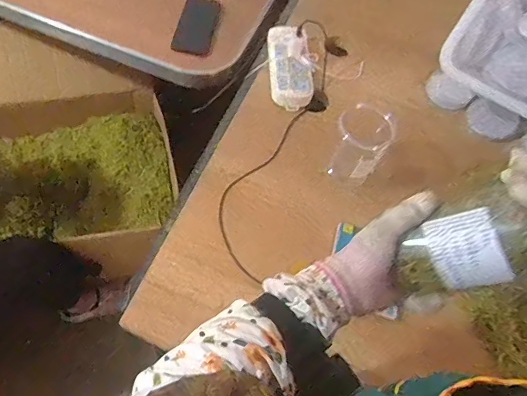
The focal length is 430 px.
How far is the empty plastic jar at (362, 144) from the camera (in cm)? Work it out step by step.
Opposite edges: (372, 104), (354, 184)
True span ≈ 13.2 cm
Span in pixels = √((372 − 354)² + (184 − 104)²) = 82 px
Distance from the camera = focal length × true span / span in pixels = 430 × 13.2 / 82 = 69.2 cm
